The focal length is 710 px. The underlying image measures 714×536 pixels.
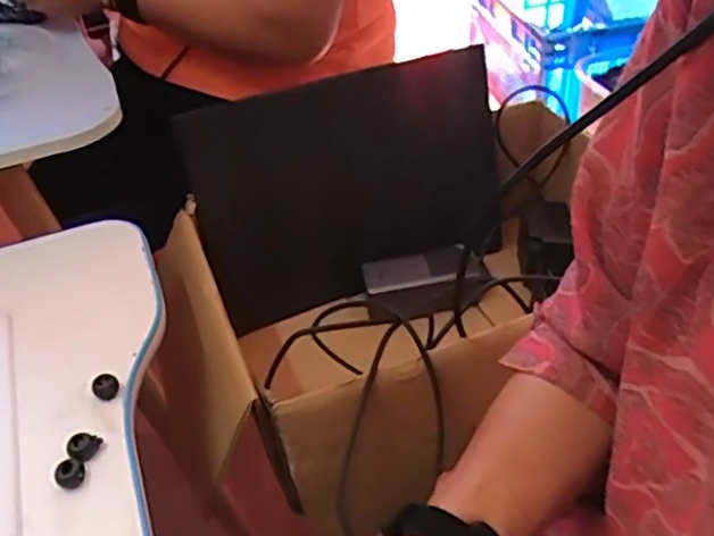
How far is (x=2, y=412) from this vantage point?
0.491 metres

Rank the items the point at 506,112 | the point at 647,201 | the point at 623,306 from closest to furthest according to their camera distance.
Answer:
the point at 647,201 → the point at 623,306 → the point at 506,112

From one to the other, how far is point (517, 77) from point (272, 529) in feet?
4.385

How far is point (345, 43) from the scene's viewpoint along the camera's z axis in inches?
33.94

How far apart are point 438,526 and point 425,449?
0.194 m

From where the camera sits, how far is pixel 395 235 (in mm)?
814

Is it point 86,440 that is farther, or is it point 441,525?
point 86,440

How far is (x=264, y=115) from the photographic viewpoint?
71.1 cm

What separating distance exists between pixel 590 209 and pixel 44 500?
365 mm

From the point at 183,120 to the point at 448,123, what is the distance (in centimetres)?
29.0

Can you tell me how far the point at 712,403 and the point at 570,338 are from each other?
4.99 inches

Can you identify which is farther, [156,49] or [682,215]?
[156,49]

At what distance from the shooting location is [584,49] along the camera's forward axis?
1.663 meters

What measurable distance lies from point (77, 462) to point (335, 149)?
16.94 inches

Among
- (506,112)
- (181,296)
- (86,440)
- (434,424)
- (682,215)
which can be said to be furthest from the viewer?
(506,112)

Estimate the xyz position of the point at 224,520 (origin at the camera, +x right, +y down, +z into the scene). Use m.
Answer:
(-0.187, 0.357, 1.002)

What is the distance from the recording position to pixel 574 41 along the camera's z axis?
1.652m

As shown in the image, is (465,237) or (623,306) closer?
(623,306)

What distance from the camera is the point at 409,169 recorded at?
2.614 feet

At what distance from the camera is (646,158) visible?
31.9cm

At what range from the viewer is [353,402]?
0.542m

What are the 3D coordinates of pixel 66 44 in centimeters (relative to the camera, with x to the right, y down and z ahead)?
(-34.1, -26.2, 83.3)

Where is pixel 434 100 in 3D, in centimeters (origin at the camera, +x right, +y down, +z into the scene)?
(8.5, -18.3, 77.5)
